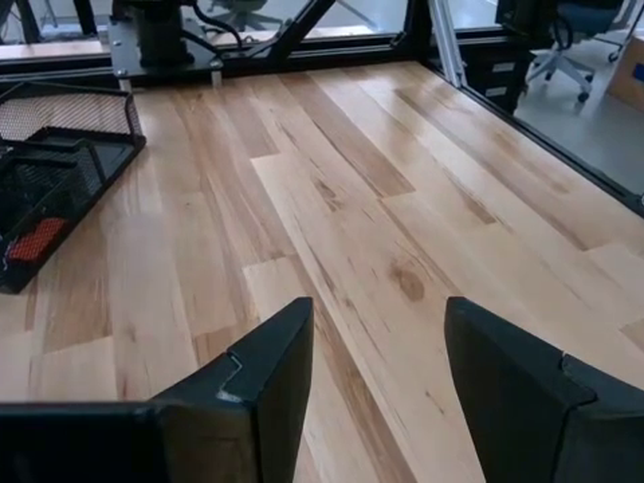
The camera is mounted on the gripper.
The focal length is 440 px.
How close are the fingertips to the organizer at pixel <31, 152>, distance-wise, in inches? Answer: 14.4 inches, roughly.
